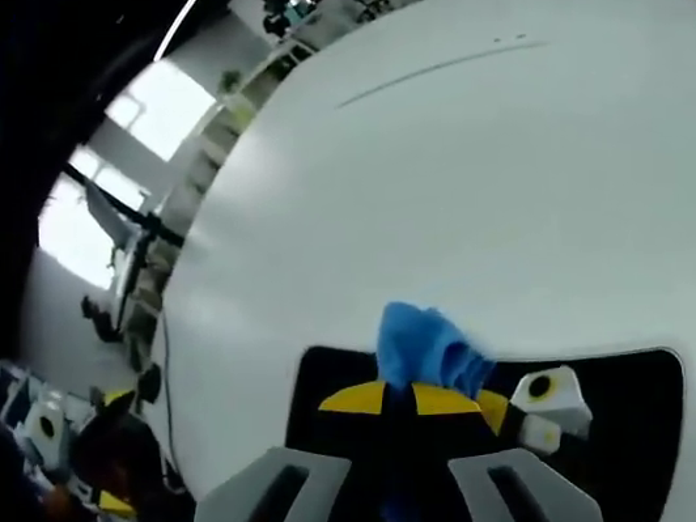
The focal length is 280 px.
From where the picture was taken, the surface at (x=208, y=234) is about 47.2 cm away.
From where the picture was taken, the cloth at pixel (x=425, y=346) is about 11.3 cm away.
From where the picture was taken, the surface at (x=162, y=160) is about 369.3 cm away.
